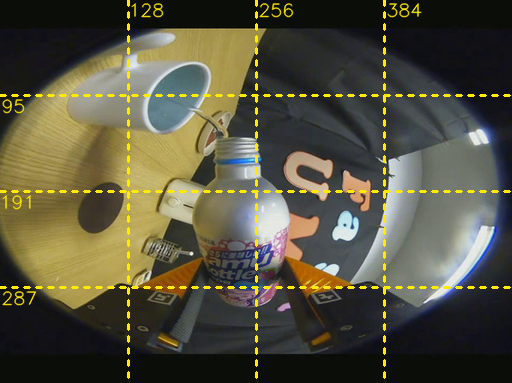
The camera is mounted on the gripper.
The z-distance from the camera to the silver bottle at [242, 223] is 9.2 cm.
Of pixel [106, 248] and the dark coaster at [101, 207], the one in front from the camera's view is the dark coaster at [101, 207].
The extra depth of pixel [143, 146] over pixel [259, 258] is 12.9 cm.
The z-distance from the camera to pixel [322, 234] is 86.5 cm.
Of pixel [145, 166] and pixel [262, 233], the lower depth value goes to pixel [262, 233].
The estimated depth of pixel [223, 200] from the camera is 9.5 cm.
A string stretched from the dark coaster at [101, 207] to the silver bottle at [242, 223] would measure 23.0 cm.
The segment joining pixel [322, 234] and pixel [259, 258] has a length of 86.9 cm.
